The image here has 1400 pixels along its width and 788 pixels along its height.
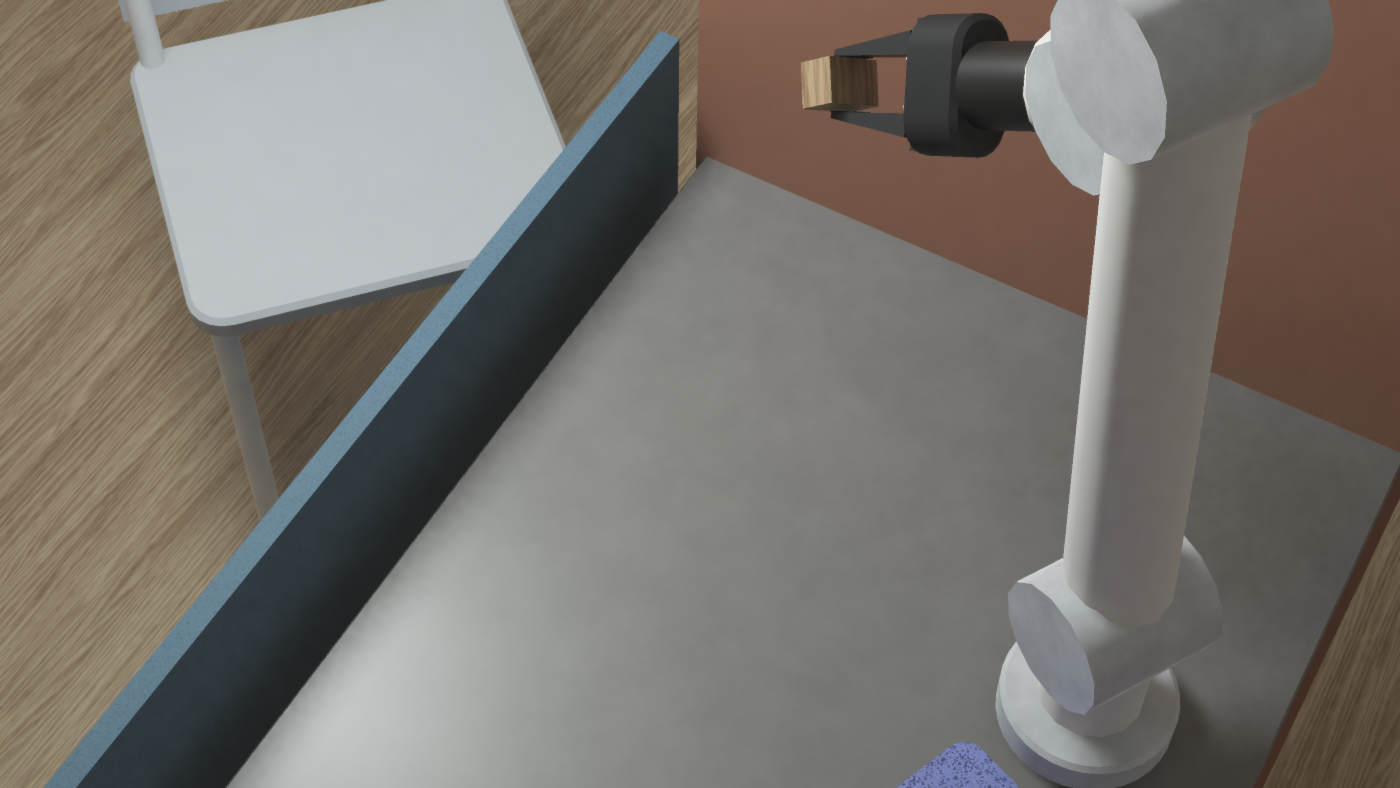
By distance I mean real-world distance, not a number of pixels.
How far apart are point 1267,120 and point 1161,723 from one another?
47.0 cm

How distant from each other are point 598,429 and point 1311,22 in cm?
84.5

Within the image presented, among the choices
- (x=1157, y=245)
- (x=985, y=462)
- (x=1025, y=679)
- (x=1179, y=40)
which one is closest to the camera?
(x=1179, y=40)

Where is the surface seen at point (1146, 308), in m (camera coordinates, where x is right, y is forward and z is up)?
(0.271, 1.371, 0.052)

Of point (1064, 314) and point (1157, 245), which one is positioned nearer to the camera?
point (1157, 245)

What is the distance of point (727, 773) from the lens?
1740mm

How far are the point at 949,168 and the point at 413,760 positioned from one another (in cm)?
68.4

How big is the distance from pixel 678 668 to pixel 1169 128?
72.8cm

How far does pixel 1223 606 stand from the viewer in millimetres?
1835

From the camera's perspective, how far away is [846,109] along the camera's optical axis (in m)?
1.714

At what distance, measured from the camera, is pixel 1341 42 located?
1643 millimetres

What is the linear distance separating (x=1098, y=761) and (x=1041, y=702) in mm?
63

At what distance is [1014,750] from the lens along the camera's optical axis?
1747mm

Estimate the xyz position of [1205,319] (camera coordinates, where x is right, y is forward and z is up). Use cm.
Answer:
(31.1, 138.7, 4.6)

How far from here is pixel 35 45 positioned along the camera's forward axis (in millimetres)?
3214

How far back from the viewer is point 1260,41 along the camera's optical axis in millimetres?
1226

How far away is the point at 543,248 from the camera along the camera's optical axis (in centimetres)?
196.5

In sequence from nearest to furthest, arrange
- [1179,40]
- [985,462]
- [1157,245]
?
[1179,40] < [1157,245] < [985,462]

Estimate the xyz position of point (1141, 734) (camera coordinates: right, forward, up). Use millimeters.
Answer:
(337, 1725, -260)

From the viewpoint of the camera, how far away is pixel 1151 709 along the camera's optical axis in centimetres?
173.8

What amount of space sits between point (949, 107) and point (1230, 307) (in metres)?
0.448
